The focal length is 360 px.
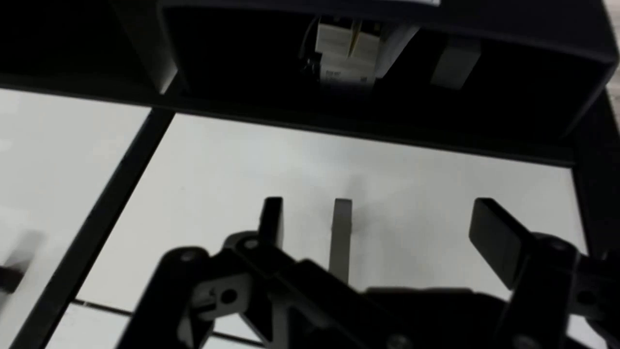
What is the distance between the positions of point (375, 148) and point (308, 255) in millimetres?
112

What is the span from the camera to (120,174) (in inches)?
11.46

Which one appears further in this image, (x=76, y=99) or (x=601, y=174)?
(x=76, y=99)

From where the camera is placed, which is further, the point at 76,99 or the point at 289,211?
the point at 76,99

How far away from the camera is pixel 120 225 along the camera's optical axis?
0.266 meters

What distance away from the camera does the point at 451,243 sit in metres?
0.259

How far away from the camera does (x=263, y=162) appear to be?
29.8 centimetres

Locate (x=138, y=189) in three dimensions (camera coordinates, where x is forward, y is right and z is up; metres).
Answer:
(0.284, -0.139, -0.011)

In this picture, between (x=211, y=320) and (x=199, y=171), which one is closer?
(x=211, y=320)

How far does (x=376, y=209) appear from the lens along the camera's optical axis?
0.899ft

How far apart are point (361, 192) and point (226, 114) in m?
0.143

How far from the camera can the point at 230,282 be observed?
0.112m

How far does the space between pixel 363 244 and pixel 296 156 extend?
9.3 centimetres

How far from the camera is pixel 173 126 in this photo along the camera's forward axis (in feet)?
1.052

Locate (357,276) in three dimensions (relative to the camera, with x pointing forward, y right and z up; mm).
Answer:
(245, 31, -70)

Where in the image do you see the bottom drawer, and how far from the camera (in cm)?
(242,160), 29.9 cm

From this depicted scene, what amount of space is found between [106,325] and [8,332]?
0.061 metres

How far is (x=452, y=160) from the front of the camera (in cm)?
30.0
